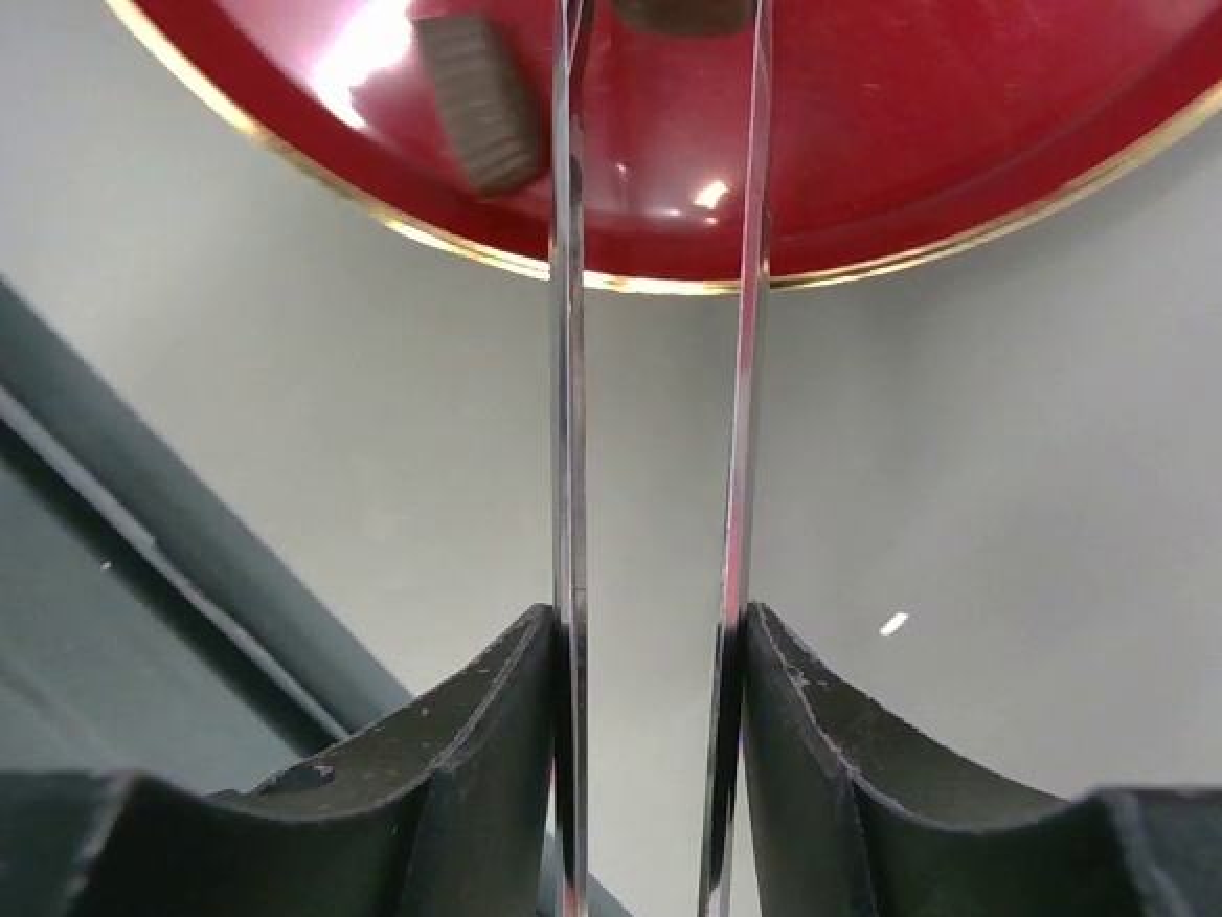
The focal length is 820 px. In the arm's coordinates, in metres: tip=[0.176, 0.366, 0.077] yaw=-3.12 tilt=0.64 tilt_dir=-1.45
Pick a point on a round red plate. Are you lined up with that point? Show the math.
Round red plate: at (936, 124)
Going straight down, the gripper lands at: (670, 528)
Offset right in the picture ≈ 0.057 m
Offset up in the picture ≈ 0.095 m
Picture right, in the arm's axes = (cos(yaw), sin(yaw)) = (cos(-3.12), sin(-3.12)) = (-1.000, -0.022)
Picture up, in the arm's axes = (-sin(yaw), cos(yaw)) = (0.022, -1.000)
Move = offset right × picture right + offset up × picture up = 0.057 × (-1.000, -0.022) + 0.095 × (0.022, -1.000) = (-0.055, -0.096) m
Target = tip + move = (0.176, 0.366) + (-0.055, -0.096) = (0.121, 0.270) m
Length of the move = √((-0.055)² + (-0.096)²) = 0.111 m
Lined up (within 0.02 m)? 0.111 ≥ 0.02, so no
